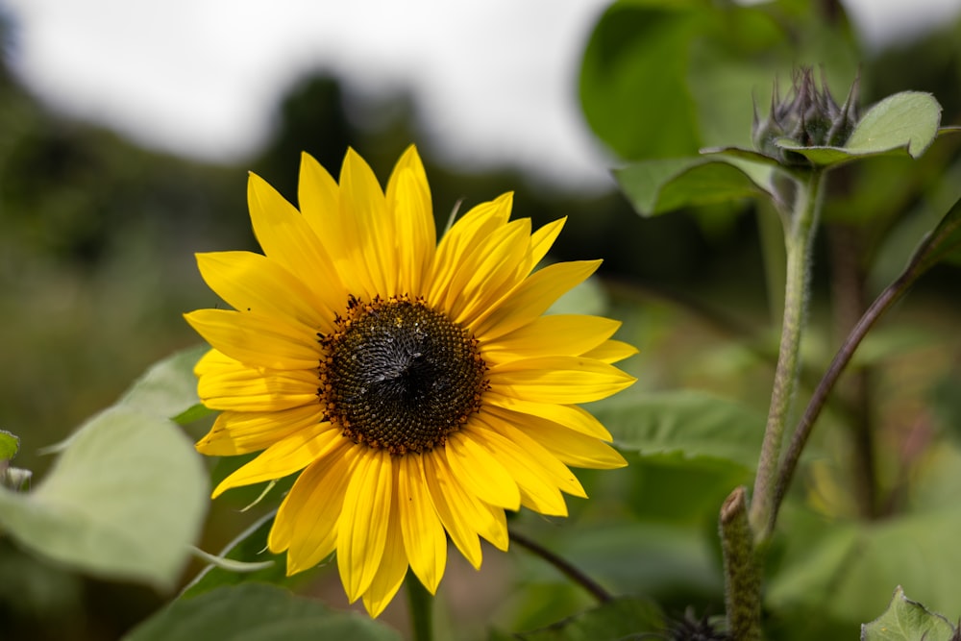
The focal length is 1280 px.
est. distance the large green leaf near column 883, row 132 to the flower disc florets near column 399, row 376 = 17 cm.
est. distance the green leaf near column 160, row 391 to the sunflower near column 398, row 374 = 8 cm.
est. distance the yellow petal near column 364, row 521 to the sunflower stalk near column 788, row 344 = 13 cm.
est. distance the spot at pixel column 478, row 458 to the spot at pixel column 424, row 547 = 3 cm.
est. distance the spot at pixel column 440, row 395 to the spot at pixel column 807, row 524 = 20 cm.
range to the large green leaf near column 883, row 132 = 36 cm.
